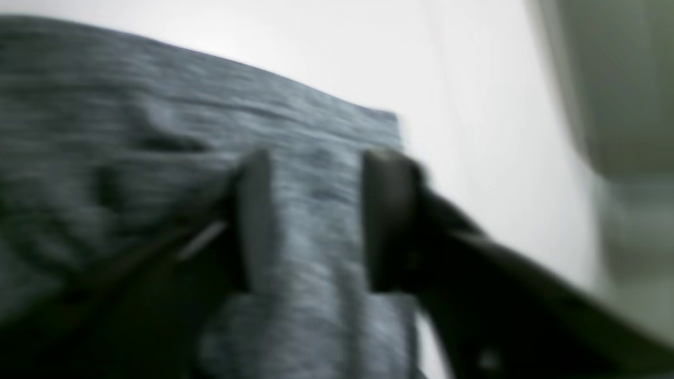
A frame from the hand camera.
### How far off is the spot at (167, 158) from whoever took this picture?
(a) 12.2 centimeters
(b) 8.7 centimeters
a

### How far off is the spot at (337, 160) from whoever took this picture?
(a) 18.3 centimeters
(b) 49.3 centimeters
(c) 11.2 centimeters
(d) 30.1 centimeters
a

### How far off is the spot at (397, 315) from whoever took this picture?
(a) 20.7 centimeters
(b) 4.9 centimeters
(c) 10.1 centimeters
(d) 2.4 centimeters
a

